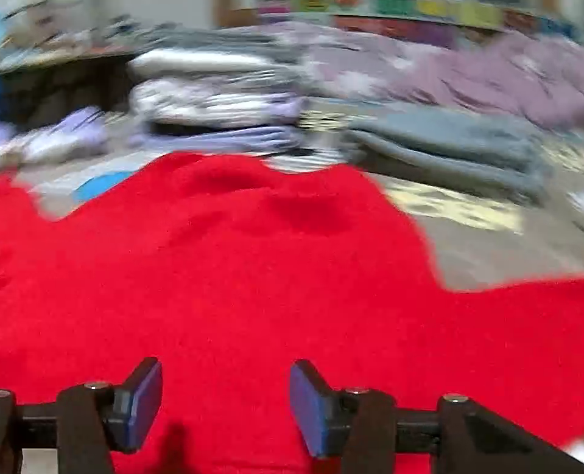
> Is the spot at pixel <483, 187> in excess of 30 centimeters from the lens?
Yes
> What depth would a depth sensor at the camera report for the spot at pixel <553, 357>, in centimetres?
Around 19.2 centimeters
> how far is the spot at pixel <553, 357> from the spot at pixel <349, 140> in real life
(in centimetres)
Around 37.5 centimeters
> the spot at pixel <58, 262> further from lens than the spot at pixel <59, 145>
No
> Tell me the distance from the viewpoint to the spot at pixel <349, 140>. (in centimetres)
Around 52.1 centimeters
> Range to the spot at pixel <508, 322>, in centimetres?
Around 21.5 centimeters
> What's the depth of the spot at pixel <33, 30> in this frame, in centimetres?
Around 159.6 centimeters
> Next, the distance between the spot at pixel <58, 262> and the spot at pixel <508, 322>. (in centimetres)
Around 26.7 centimeters
